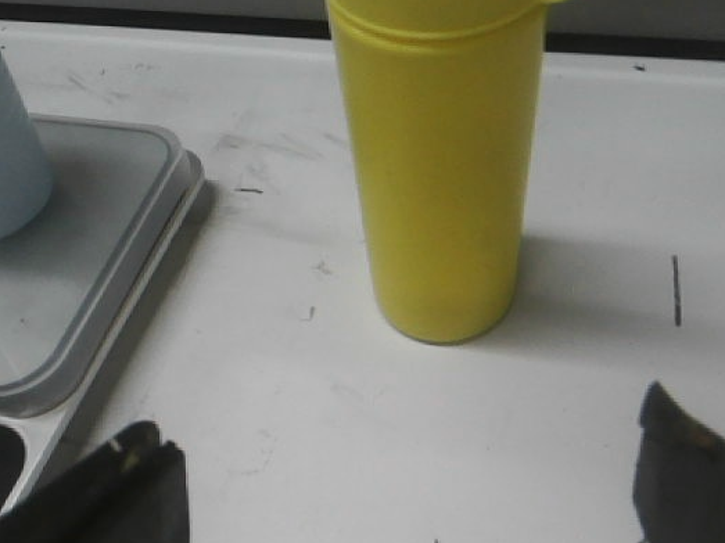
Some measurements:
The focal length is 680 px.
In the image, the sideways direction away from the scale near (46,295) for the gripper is right.
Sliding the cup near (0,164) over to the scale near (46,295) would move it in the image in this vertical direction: down.
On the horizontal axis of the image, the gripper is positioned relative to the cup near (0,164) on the right.
